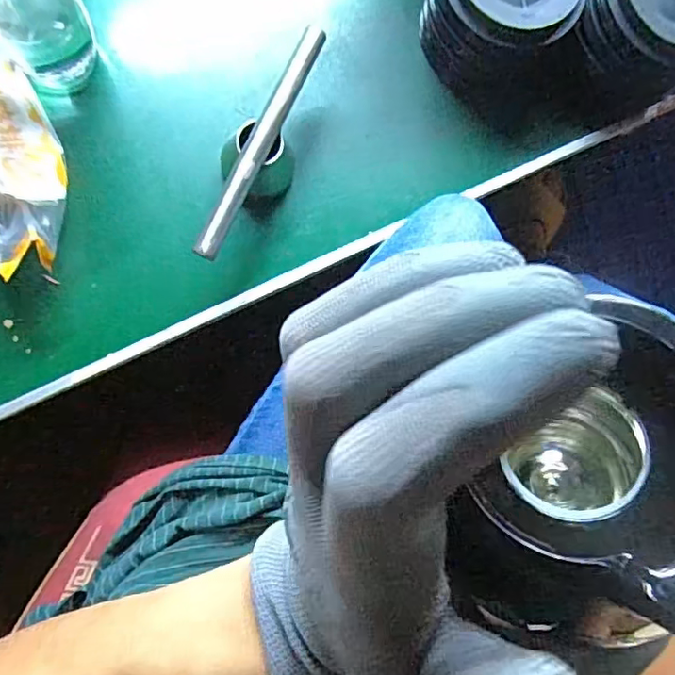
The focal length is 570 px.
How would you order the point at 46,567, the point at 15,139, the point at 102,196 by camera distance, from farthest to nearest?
the point at 46,567 → the point at 102,196 → the point at 15,139

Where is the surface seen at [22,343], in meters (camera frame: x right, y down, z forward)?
(-0.260, 0.005, 0.468)

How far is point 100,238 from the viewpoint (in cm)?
48.3

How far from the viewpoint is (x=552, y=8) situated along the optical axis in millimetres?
451

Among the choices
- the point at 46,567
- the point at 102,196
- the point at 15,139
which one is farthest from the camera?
the point at 46,567

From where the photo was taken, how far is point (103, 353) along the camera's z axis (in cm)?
48.5

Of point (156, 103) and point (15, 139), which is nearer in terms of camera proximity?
point (15, 139)

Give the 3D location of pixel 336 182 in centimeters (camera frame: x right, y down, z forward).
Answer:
(-0.1, -14.0, 51.5)

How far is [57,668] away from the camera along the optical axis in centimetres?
22.7

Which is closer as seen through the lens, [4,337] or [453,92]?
[4,337]

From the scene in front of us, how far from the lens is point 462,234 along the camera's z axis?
17.59 inches

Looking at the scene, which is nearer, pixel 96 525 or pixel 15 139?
pixel 15 139

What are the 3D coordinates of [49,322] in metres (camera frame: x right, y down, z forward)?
(-0.239, -0.012, 0.472)

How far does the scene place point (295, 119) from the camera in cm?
50.8

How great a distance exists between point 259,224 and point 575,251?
66.6 centimetres

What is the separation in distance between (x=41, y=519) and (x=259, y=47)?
1.576 ft

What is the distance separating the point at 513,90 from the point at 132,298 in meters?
0.383

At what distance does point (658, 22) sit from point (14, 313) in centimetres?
56.3

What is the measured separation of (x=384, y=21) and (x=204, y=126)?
0.641ft

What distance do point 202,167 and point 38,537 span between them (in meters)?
0.374

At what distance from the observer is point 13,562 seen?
1.688 ft

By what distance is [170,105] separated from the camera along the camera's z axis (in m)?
0.499

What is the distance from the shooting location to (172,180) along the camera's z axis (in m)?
0.500
